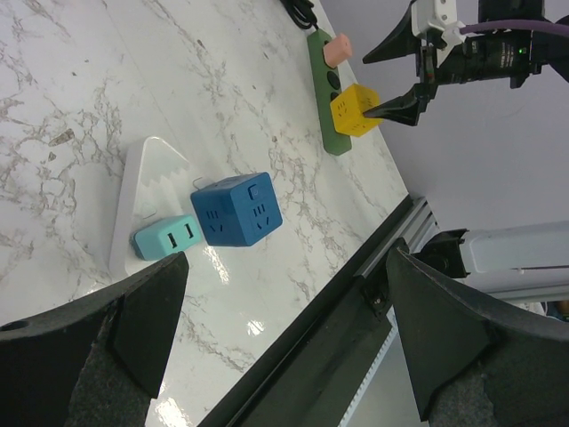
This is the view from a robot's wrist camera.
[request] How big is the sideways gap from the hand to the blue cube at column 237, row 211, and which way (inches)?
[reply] left: 2 in
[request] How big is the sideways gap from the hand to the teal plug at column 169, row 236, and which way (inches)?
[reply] left: 4 in
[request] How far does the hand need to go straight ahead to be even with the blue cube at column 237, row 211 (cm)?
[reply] 13 cm
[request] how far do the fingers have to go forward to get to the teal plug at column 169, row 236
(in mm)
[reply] 84 mm
